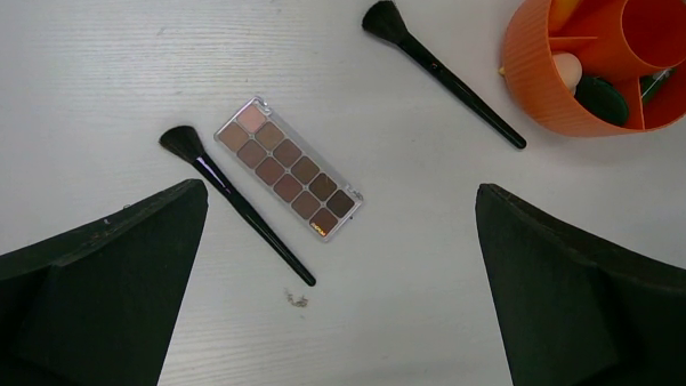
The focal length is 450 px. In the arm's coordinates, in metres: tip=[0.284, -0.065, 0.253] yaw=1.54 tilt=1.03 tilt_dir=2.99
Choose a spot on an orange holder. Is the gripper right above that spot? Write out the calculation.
Orange holder: pixel (542, 87)
Going straight down, the gripper lands at: (297, 195)
Offset right in the image ≈ 0.184 m
Offset up in the image ≈ 0.085 m
Image right, in the arm's axes = (cos(yaw), sin(yaw)) = (cos(1.54), sin(1.54)) = (0.031, 1.000)
Image up, in the arm's axes = (-sin(yaw), cos(yaw)) = (-1.000, 0.031)
Move = offset right × image right + offset up × image up = 0.184 × (0.031, 1.000) + 0.085 × (-1.000, 0.031) = (-0.079, 0.187) m
Target = tip + move = (0.284, -0.065) + (-0.079, 0.187) = (0.205, 0.122) m
Distance to move = √((-0.079)² + 0.187²) = 0.203 m
Lined up (within 0.02 m)? 0.203 ≥ 0.02, so no
